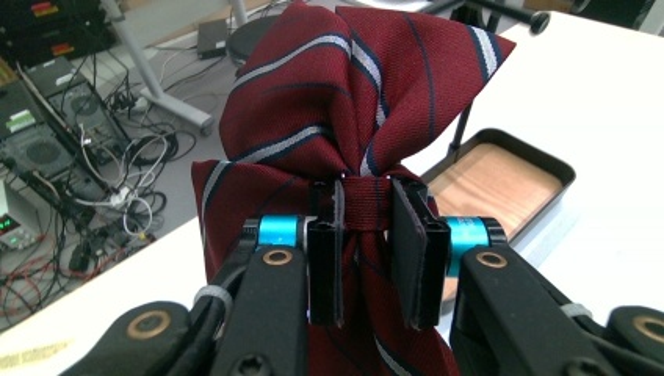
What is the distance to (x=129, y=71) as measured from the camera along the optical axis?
1848mm

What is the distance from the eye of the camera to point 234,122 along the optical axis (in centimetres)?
9.1

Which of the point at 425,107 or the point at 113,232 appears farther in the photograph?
the point at 113,232

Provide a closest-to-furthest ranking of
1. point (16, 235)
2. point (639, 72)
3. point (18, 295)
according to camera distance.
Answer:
point (639, 72) < point (18, 295) < point (16, 235)

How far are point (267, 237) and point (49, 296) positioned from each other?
1.314 metres

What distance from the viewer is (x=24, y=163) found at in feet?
3.458

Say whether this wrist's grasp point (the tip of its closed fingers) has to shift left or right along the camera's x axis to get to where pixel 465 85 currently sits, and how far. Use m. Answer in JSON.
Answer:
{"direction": "right", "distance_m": 0.024}

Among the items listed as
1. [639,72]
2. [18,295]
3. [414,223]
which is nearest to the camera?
[414,223]

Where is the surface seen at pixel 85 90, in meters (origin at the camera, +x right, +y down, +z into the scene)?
(-0.893, -0.352, 1.224)

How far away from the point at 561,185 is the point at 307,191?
324mm

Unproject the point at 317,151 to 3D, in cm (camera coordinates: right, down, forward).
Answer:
(-0.3, -0.9, 8.5)

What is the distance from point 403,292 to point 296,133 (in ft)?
0.155

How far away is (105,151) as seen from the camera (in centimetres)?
134.1

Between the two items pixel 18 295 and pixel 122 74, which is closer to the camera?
pixel 18 295

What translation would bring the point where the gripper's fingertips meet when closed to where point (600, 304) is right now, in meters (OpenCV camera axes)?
(0.196, 0.084, 0.145)

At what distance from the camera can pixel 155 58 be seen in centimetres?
203.5

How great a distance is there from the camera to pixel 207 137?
4.906 ft

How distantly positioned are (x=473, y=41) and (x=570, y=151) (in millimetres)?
353

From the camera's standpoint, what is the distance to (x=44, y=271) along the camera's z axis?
43.03 inches

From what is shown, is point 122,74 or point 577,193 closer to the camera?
point 577,193

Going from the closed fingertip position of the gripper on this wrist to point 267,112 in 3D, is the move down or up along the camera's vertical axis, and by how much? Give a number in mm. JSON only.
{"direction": "up", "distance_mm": 26}

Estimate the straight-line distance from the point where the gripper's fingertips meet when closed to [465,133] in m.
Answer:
0.326

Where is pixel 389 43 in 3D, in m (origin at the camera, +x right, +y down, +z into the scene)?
(0.016, -0.039, 0.092)

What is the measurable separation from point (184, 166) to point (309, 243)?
4.715ft

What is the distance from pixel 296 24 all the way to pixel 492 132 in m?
0.319

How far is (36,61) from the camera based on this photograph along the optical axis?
1.976m

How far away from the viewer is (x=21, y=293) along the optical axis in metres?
1.047
